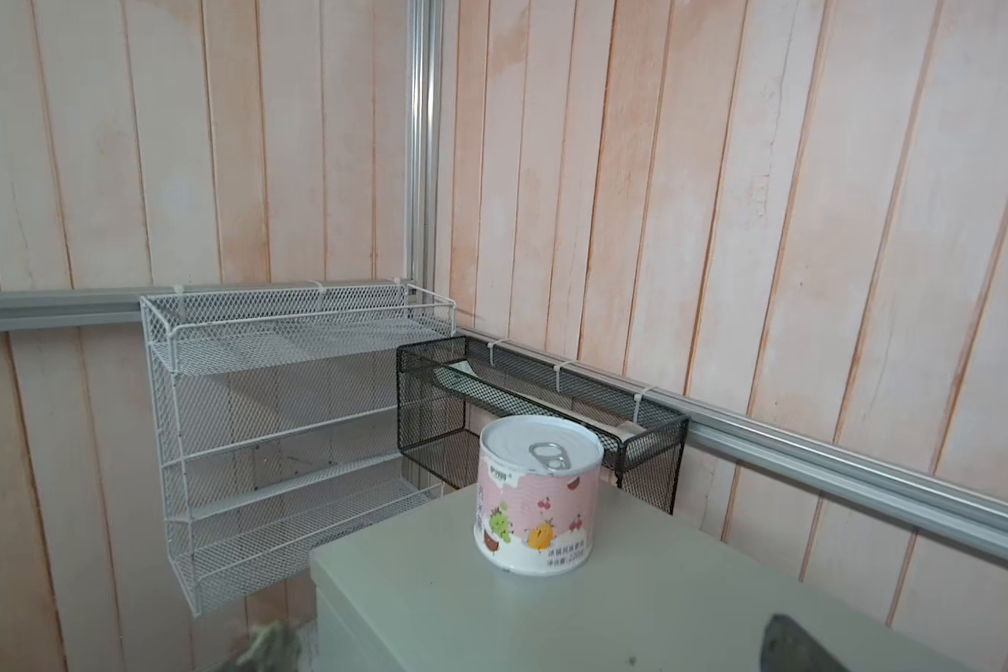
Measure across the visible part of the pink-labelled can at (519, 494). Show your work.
True size ≈ 6.8 cm
Opposite edges: (477, 492), (596, 499)
Size in the image = √((596 - 477)² + (499 - 492)²) = 119 px
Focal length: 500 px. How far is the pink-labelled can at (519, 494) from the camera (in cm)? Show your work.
Depth = focal length · true size / size in the image = 500 · 6.8 / 119 = 28.6 cm
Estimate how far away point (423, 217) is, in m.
0.741
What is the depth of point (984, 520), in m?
0.344
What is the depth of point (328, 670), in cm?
29.8
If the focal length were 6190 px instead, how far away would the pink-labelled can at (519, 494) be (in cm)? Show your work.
Depth = focal length · true size / size in the image = 6190 · 6.8 / 119 = 353.7 cm
